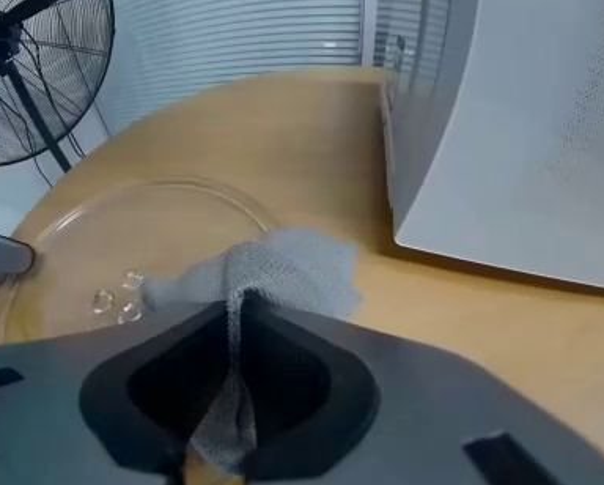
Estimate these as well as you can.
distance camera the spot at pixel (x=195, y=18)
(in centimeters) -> The depth is 45.0 cm.
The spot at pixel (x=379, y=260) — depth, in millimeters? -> I'd estimate 178 mm.
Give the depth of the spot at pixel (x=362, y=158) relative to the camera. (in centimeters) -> Roughly 24.9 cm from the viewpoint.
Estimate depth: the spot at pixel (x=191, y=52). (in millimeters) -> Looks like 536 mm.
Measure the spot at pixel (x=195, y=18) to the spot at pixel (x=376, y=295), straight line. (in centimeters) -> They're about 81.0 cm apart.
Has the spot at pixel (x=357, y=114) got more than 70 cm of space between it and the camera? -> nope
